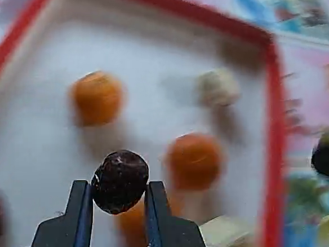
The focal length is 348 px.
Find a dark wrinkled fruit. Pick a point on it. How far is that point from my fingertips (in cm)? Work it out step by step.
Where the fingertips would meet: at (117, 191), depth: about 13.1 cm
Dark wrinkled fruit: at (120, 182), depth: about 11.5 cm
Ahead = object depth - fingertip depth = 11.5 - 13.1 = -1.6 cm
Right of the fingertips: about 0.1 cm
Down from the fingertips: about -0.7 cm
Distance = sqrt(ahead^2 + right^2 + down^2) = sqrt((-1.6)^2 + 0.1^2 + (-0.7)^2) = 1.7 cm
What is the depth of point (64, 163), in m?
0.216
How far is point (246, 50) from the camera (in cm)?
29.2
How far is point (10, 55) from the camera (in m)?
0.247
